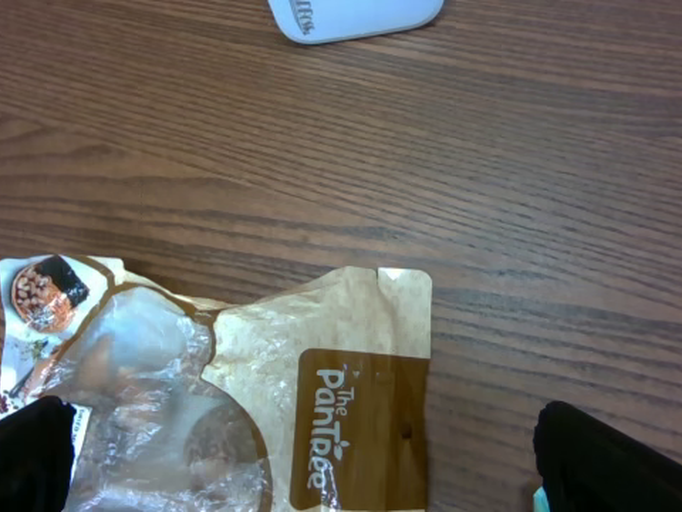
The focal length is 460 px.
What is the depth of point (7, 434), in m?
0.076
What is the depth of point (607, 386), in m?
0.210
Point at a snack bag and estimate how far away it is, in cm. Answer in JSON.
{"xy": [296, 438], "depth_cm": 19.9}
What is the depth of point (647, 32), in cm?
22.7
